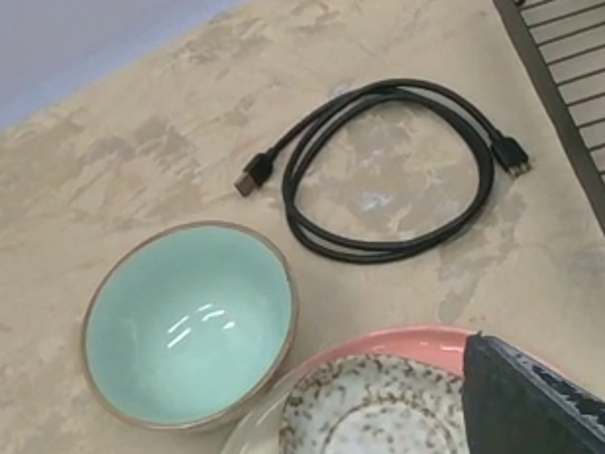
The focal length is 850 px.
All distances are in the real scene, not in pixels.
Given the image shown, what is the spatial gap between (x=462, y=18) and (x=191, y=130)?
0.675ft

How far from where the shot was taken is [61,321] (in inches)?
21.29

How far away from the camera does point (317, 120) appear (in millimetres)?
570

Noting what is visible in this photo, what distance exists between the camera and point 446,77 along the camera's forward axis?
0.568 metres

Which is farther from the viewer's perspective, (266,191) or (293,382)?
(266,191)

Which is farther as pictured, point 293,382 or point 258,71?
point 258,71

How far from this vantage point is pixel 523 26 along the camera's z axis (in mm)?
486

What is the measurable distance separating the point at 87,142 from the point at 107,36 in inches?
3.73

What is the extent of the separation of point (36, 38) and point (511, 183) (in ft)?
1.236

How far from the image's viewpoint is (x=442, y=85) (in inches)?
21.57

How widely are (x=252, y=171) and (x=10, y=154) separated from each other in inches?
8.55

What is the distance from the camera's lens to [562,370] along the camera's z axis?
1.431 feet

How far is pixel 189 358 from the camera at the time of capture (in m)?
0.469

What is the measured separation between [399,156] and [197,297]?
161 millimetres

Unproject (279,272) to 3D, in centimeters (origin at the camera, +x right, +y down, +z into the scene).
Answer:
(-1.3, 2.3, 44.2)

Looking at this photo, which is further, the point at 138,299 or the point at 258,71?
the point at 258,71

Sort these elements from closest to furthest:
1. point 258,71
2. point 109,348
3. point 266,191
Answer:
point 109,348 < point 266,191 < point 258,71

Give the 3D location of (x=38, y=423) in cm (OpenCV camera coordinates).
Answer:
(-15.9, 11.7, 50.2)

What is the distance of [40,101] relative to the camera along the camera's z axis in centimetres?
67.0

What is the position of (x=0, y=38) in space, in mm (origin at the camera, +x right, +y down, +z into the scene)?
(-232, -144, 633)

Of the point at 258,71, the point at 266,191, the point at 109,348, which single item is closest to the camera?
the point at 109,348

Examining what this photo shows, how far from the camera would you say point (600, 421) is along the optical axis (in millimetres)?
103

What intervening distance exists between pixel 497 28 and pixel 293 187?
180mm
